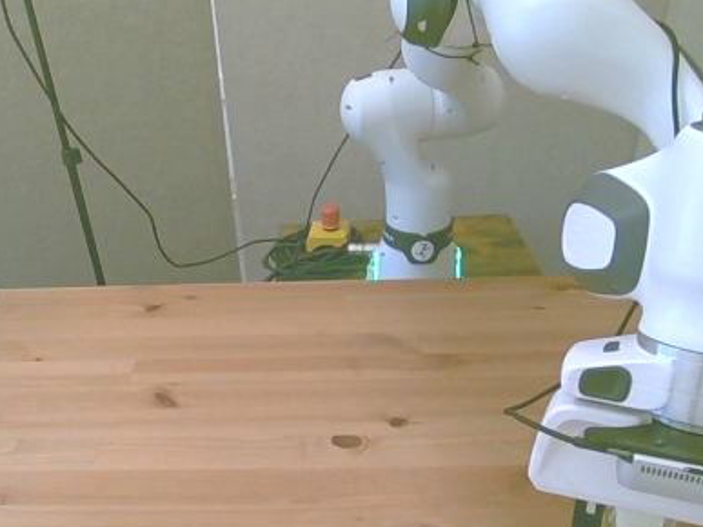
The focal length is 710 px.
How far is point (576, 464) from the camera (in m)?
0.491
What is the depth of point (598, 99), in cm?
61.6
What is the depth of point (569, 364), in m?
0.470
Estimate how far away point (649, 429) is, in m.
0.465
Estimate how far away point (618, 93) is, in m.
0.604
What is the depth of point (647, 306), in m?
0.456
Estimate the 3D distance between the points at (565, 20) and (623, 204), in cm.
20.4
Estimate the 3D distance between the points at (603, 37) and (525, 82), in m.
0.076
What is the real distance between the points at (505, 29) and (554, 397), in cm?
32.6
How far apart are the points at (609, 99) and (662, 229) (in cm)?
22.9
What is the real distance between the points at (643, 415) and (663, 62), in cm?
30.1
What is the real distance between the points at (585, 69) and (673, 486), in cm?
34.5
